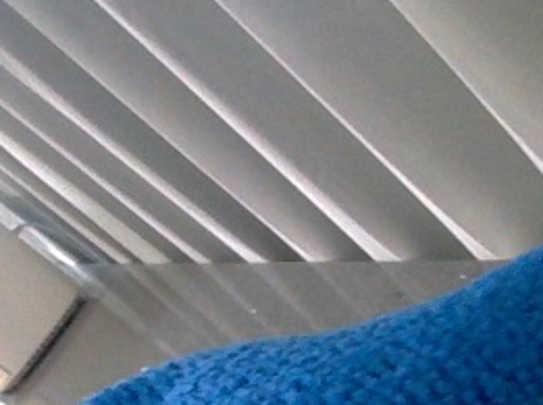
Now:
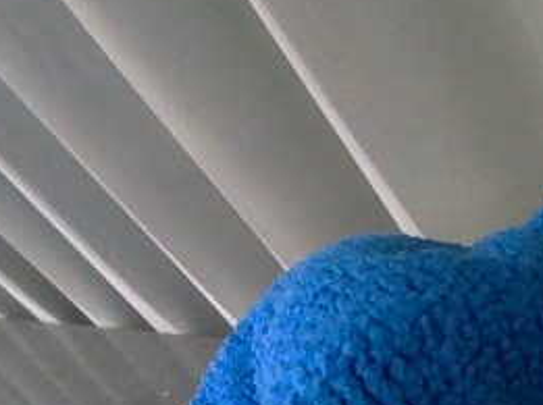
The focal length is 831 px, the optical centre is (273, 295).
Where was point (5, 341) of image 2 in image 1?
[213, 286]
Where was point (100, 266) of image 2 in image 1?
[309, 191]
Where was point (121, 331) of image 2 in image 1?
[334, 264]
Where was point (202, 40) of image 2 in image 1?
out of view
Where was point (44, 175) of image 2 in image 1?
[241, 89]
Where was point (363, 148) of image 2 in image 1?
out of view
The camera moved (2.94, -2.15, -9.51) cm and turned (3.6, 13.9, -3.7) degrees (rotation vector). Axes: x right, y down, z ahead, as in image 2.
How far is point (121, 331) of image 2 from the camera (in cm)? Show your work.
Same point in image 1: (334, 264)
Lens distortion: small
Corrected for the turn = (334, 264) rotated by (-3.6, -13.9, 3.7) degrees = (131, 314)
Shift in y = 314 - 331 = -17 px
Pixels from centre = 314 - 295 = 19 px
Depth = (focal length × move down - pixels from centre × move ahead) / shift = (831 × (-2.15) - 19 × (-9.51)) / (-17) = (-1786.65 - (-180.69)) / (-17) = -1605.96 / (-17) = 94.5 cm
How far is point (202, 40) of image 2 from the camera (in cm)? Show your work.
Same point in image 1: out of view, so can't triangulate
Depth ≈ 48.0 cm
